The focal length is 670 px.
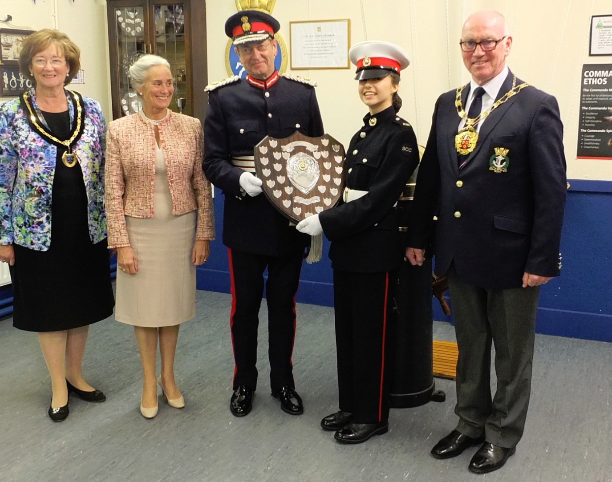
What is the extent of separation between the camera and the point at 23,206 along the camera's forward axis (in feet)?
8.65

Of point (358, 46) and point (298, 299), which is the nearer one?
point (358, 46)

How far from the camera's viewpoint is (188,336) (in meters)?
3.79

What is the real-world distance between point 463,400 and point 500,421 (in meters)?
0.16

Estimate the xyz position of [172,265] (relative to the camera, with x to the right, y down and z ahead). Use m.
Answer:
(-0.54, 0.10, 2.76)

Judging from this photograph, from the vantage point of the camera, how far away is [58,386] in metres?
2.84

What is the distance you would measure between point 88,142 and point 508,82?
163 centimetres

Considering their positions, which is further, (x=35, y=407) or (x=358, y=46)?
(x=35, y=407)

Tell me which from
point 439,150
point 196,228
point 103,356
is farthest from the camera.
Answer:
point 103,356

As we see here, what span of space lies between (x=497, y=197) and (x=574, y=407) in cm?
124

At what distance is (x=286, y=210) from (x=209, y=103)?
1.81 ft

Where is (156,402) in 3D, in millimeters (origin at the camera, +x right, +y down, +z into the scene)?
(-632, 680, 2850)

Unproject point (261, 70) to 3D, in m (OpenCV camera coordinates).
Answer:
(-0.17, -0.67, 2.65)

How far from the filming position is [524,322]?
229 centimetres

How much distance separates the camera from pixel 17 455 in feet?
8.24

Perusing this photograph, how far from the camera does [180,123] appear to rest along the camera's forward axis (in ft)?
8.91

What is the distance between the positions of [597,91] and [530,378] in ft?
6.38

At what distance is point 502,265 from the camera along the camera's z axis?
7.30ft

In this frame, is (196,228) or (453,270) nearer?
(453,270)

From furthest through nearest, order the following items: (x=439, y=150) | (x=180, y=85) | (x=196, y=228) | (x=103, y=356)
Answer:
(x=180, y=85), (x=103, y=356), (x=196, y=228), (x=439, y=150)

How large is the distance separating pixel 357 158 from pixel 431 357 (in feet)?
2.82

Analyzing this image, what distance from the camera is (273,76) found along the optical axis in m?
2.71

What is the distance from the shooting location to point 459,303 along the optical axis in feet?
7.94
